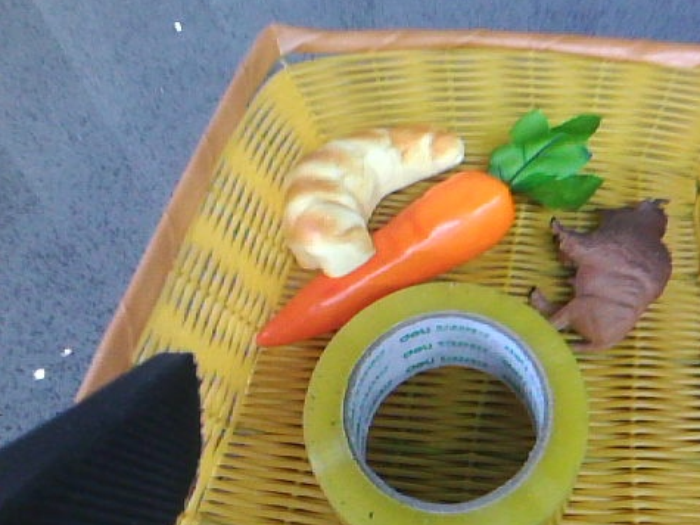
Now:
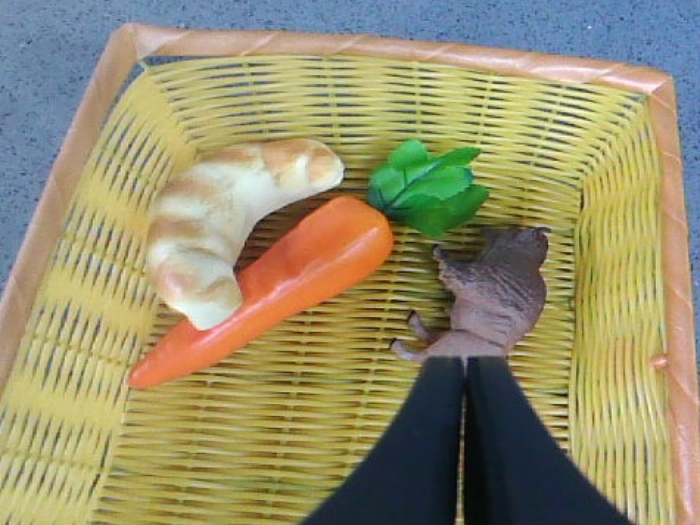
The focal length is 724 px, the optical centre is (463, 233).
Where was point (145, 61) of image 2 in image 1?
[284, 58]
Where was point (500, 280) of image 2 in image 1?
[624, 243]
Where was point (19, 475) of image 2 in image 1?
hidden
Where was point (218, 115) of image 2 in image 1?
[345, 110]
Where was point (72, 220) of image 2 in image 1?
[219, 178]
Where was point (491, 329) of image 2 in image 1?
[619, 291]
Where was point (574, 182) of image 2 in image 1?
[688, 171]
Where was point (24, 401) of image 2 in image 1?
[166, 332]
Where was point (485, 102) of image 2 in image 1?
[597, 92]
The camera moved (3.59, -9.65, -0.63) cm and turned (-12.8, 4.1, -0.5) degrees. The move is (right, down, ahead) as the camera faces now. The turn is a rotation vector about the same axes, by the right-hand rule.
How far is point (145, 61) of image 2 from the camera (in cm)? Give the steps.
Match in image 1: (284, 58)
Lens distortion: small
Without the rotation = (284, 58) rotated by (12.8, -4.1, 0.5) degrees = (212, -134)
Disparity in y = -134 - 61 = -195 px
Pixels from centre = -134 - 233 = -367 px
Depth = (focal length × move down - pixels from centre × move ahead) / disparity = (724 × (-9.65) - (-367) × (-0.63)) / (-195) = (-6986.6 - 231.21) / (-195) = -7217.81 / (-195) = 37.0 cm
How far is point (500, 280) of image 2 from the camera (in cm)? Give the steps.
Match in image 1: (624, 243)
Lens distortion: small
Without the rotation = (624, 243) rotated by (12.8, -4.1, 0.5) degrees = (574, 81)
Disparity in y = 81 - 280 = -199 px
Pixels from centre = 81 - 233 = -152 px
Depth = (focal length × move down - pixels from centre × move ahead) / disparity = (724 × (-9.65) - (-152) × (-0.63)) / (-199) = (-6986.6 - 95.76) / (-199) = -7082.36 / (-199) = 35.6 cm
